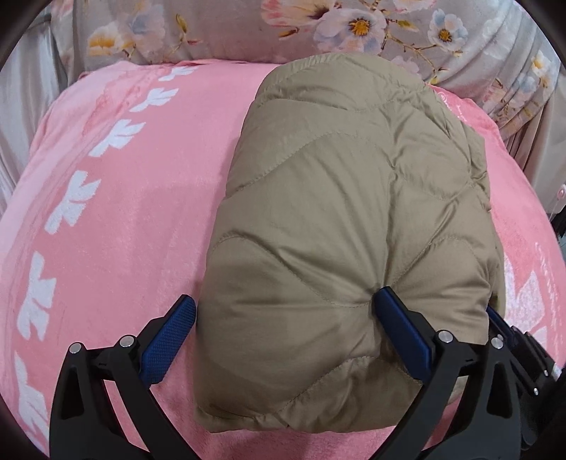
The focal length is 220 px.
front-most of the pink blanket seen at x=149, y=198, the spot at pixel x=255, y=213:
The spot at pixel x=255, y=213
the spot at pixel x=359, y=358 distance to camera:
8.8cm
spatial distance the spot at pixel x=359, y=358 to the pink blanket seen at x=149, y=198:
23.7cm
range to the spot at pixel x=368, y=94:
14.0cm
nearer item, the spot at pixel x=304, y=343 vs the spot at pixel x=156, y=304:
The spot at pixel x=304, y=343
